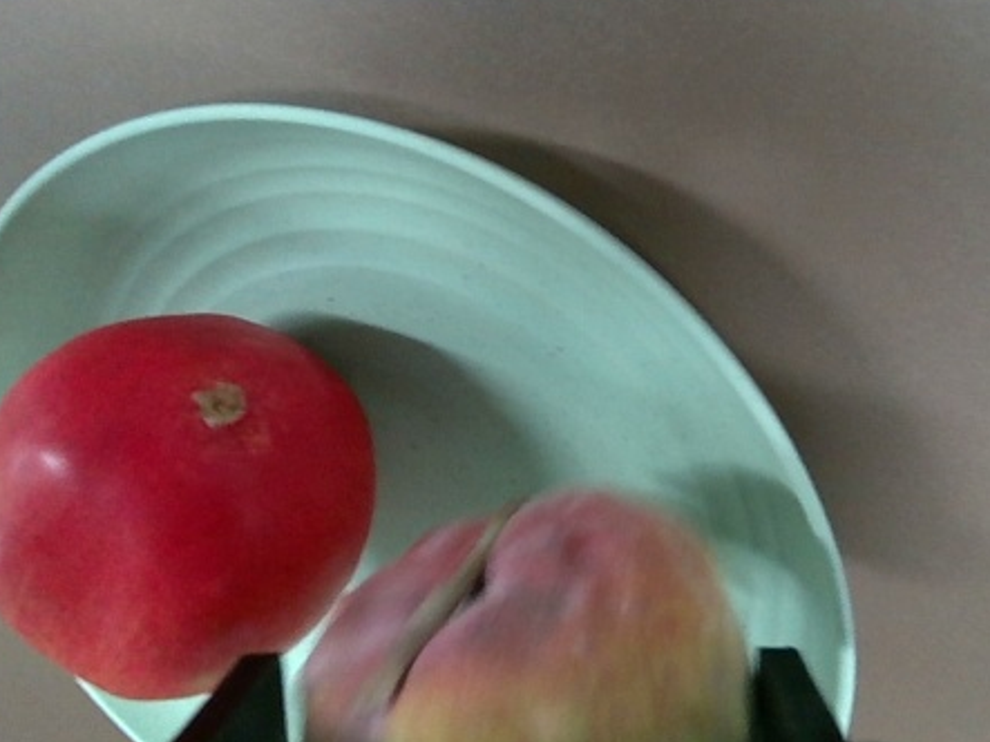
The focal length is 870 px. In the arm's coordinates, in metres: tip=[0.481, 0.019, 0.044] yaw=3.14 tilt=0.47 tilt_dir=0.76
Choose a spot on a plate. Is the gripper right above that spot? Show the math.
Plate: pixel (517, 354)
Spot straight below the gripper: (601, 534)
Gap right in the image ≈ -0.016 m
Gap up in the image ≈ 0.048 m
Image right, in the arm's axes = (cos(yaw), sin(yaw)) = (cos(3.14), sin(3.14)) = (-1.000, 0.002)
Image up, in the arm's axes = (-sin(yaw), cos(yaw)) = (-0.002, -1.000)
Move = gap right × image right + gap up × image up = -0.016 × (-1.000, 0.002) + 0.048 × (-0.002, -1.000) = (0.016, -0.048) m
New position = tip + move = (0.481, 0.019) + (0.016, -0.048) = (0.497, -0.029) m
Length of the move = √(0.016² + (-0.048)²) = 0.051 m
Lined up (within 0.02 m)? 0.051 ≥ 0.02, so no
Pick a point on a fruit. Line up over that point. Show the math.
Fruit: pixel (168, 506)
Spot straight below the gripper: (601, 534)
Gap right in the image ≈ -0.058 m
Gap up in the image ≈ 0.039 m
Image right, in the arm's axes = (cos(yaw), sin(yaw)) = (cos(3.14), sin(3.14)) = (-1.000, 0.002)
Image up, in the arm's axes = (-sin(yaw), cos(yaw)) = (-0.002, -1.000)
Move = gap right × image right + gap up × image up = -0.058 × (-1.000, 0.002) + 0.039 × (-0.002, -1.000) = (0.058, -0.039) m
New position = tip + move = (0.481, 0.019) + (0.058, -0.039) = (0.539, -0.020) m
Length of the move = √(0.058² + (-0.039)²) = 0.070 m
Lined up before moving (within 0.02 m)? 0.070 ≥ 0.02, so no
